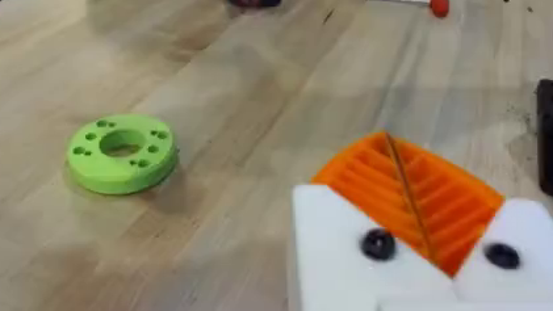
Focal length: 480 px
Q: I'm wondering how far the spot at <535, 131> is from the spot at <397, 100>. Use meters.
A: ~0.141 m
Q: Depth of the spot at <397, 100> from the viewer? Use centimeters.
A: ~51.8 cm
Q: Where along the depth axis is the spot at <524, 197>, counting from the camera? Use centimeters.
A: ~41.6 cm
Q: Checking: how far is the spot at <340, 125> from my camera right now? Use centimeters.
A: ~47.8 cm
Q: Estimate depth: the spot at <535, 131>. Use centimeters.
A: ~49.2 cm
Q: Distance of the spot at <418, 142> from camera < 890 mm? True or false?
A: true
